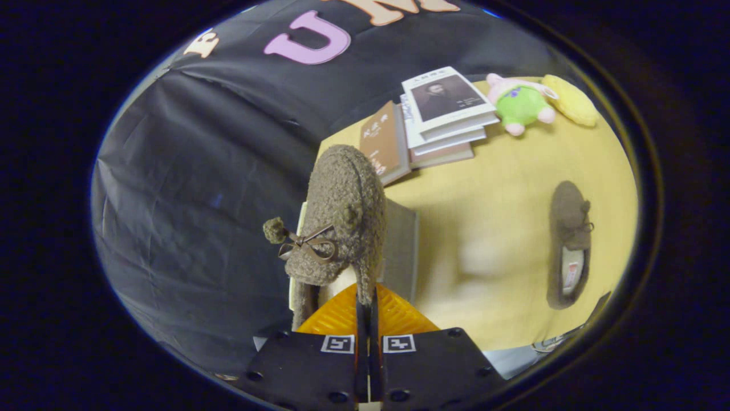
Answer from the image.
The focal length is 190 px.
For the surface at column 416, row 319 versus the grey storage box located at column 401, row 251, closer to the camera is the surface at column 416, row 319.
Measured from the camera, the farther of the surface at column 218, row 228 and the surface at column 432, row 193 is the surface at column 218, row 228.
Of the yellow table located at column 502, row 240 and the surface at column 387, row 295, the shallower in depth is the surface at column 387, row 295.
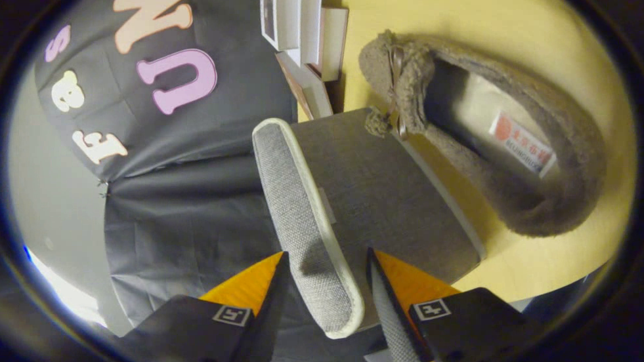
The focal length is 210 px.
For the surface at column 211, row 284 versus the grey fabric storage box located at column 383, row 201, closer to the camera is the grey fabric storage box located at column 383, row 201.
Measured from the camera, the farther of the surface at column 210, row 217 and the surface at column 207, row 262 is the surface at column 210, row 217.
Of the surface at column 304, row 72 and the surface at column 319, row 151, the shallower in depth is the surface at column 319, row 151.
